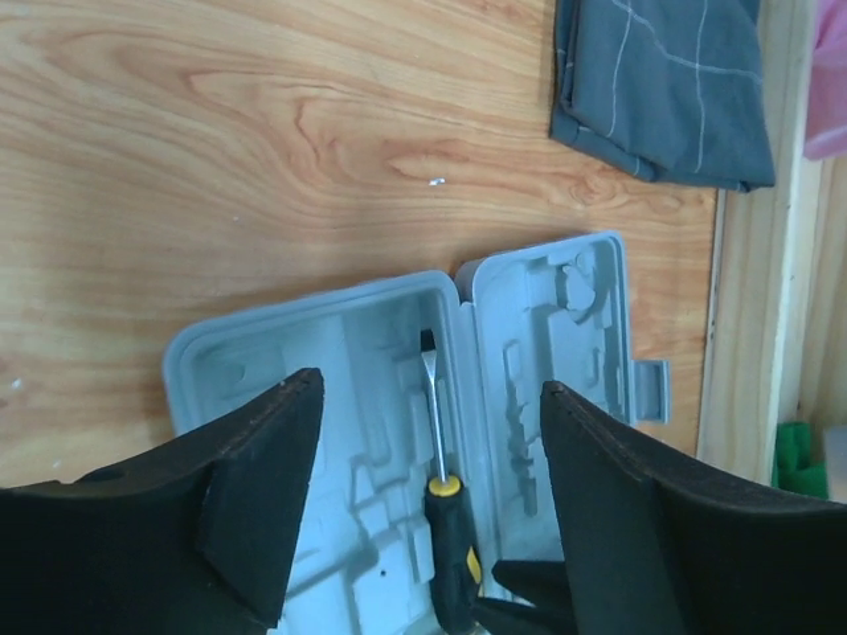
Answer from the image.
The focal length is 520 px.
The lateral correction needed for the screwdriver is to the right.
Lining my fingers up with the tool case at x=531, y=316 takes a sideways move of 52 mm right.
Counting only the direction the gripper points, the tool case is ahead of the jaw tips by 101 mm.
